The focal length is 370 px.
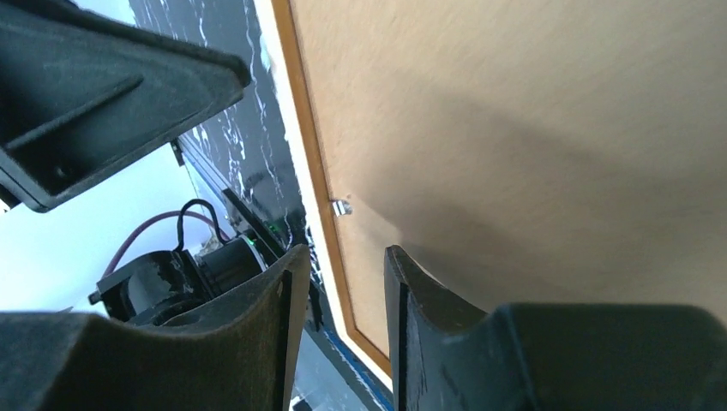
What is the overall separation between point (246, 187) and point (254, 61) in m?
0.165

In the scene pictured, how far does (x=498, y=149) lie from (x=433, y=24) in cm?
3.8

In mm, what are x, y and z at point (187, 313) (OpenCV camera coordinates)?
(-38, 22, 79)

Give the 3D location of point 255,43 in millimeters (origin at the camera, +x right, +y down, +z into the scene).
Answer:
(-62, -95, 212)

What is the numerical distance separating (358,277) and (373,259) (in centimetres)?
2.9

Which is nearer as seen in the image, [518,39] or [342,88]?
[518,39]

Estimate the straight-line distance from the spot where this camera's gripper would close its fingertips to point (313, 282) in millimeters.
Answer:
187

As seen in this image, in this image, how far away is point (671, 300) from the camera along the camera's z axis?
0.261 feet

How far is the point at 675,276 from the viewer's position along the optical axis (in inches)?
3.02

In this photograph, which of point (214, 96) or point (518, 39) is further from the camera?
point (214, 96)

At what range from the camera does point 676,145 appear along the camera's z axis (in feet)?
0.220

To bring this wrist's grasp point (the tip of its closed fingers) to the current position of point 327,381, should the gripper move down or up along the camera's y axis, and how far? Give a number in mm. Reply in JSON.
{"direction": "down", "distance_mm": 198}

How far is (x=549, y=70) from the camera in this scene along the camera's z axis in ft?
0.260

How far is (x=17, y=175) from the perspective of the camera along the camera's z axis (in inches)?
5.03

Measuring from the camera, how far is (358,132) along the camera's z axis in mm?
147

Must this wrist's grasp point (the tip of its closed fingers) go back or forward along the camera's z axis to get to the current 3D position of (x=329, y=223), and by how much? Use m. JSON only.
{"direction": "forward", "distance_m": 0.051}

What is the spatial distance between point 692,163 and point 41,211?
7.57 inches

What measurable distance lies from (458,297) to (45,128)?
15.1cm

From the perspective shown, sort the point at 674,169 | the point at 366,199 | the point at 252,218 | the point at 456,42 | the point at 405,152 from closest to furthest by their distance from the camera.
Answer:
the point at 674,169
the point at 456,42
the point at 405,152
the point at 366,199
the point at 252,218

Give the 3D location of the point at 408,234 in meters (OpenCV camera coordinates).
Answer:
(0.018, 0.010, 0.151)

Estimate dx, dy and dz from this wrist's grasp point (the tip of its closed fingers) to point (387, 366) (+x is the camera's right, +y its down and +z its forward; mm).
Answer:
(21, 74, 65)

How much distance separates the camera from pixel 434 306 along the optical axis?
0.272 feet

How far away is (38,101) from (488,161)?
0.508 ft

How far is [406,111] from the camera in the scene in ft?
0.395

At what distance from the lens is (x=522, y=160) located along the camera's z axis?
9.4 cm

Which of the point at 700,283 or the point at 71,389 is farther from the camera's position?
the point at 700,283

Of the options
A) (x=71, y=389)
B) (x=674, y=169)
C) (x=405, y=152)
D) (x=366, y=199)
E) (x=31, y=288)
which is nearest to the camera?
(x=71, y=389)
